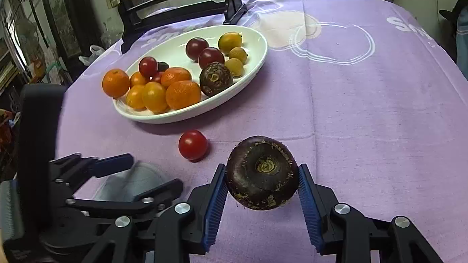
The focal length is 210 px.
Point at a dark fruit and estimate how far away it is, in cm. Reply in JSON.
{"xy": [262, 175], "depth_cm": 10.8}
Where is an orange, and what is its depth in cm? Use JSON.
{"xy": [115, 84], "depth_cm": 23.7}
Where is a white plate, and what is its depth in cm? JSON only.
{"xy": [171, 51], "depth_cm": 36.8}
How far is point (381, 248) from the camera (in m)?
0.06
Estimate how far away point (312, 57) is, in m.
0.29
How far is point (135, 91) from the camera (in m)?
0.25
